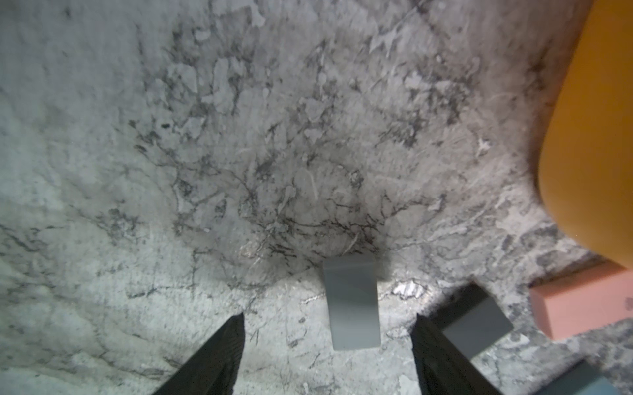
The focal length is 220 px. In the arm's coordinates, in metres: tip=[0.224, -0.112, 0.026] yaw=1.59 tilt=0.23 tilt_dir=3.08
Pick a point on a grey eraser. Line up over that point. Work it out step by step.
Grey eraser: at (351, 303)
Spot straight below the gripper: (323, 312)
Gap right in the picture ~ 0.014 m
Gap up in the picture ~ 0.005 m
Picture right, in the arm's axes = (cos(yaw), sin(yaw)) = (cos(1.59), sin(1.59)) = (-0.019, 1.000)
Picture up, in the arm's axes = (-sin(yaw), cos(yaw)) = (-1.000, -0.019)
Move = gap right * picture right + gap up * picture up = 0.014 * (-0.019, 1.000) + 0.005 * (-1.000, -0.019) = (-0.005, 0.014) m
Target = tip + move = (0.224, -0.112) + (-0.005, 0.014) = (0.219, -0.098) m
Length of the move = sqrt((-0.005)**2 + 0.014**2) = 0.015 m
Lined up before moving (within 0.02 m)? 0.015 < 0.02, so yes
